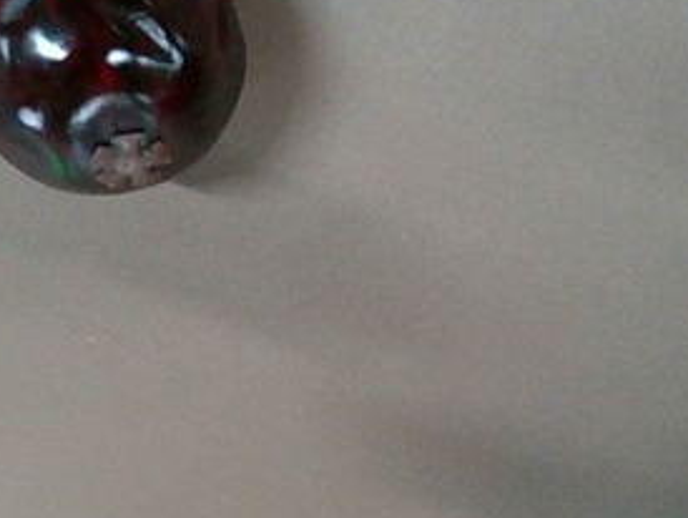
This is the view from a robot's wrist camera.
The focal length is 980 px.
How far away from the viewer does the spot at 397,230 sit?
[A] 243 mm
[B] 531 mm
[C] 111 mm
[A]
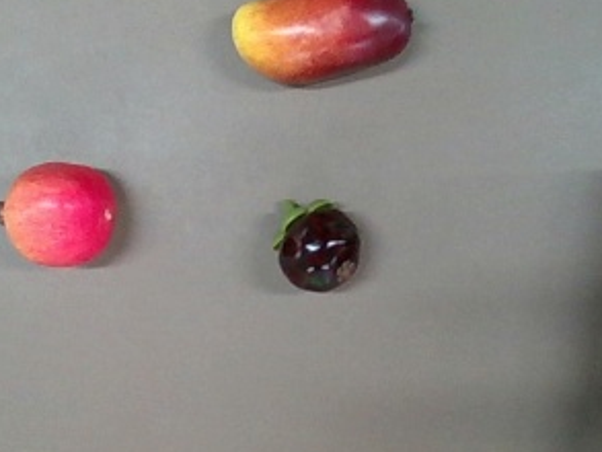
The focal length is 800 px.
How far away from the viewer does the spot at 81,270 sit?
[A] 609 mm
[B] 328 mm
[A]
